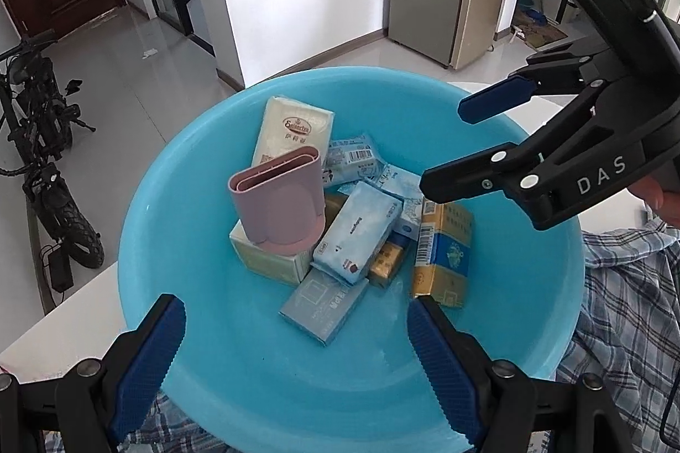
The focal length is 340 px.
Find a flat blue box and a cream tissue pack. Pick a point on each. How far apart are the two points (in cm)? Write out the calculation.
Flat blue box: at (322, 306), depth ~ 25.7 cm
Cream tissue pack: at (294, 130), depth ~ 27.0 cm
Offset in the image plane ~ 14.2 cm
Depth offset = 27.0 - 25.7 = 1.3 cm
Total distance = sqrt(offset in the image plane**2 + depth offset**2) = sqrt(14.2**2 + 1.3**2) = 14.3 cm
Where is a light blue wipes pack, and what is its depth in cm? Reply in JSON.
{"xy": [355, 232], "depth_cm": 25.9}
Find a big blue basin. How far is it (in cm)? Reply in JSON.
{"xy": [242, 386], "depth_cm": 16.9}
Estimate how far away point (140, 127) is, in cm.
160.3
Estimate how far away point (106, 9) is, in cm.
282.6
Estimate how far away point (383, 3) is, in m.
1.67
